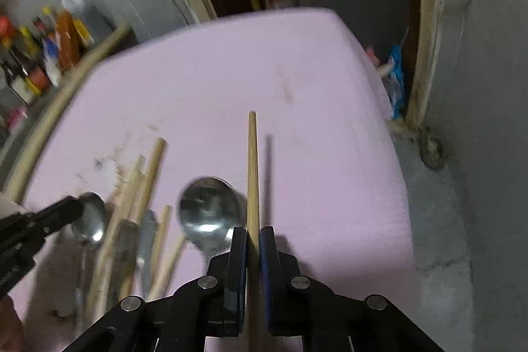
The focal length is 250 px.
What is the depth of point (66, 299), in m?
0.157
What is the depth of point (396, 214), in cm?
12.5
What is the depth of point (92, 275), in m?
0.168
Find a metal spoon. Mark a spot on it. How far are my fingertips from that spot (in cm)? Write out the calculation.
Where the fingertips would meet: at (251, 239), depth ~ 12.9 cm
Metal spoon: at (210, 210), depth ~ 14.4 cm
Forward = object depth - fingertip depth = 14.4 - 12.9 = 1.5 cm
Right of the fingertips ~ -2.4 cm
Down from the fingertips ~ -1.3 cm
Distance = sqrt(forward**2 + right**2 + down**2) = sqrt(1.5**2 + (-2.4)**2 + (-1.3)**2) = 3.1 cm
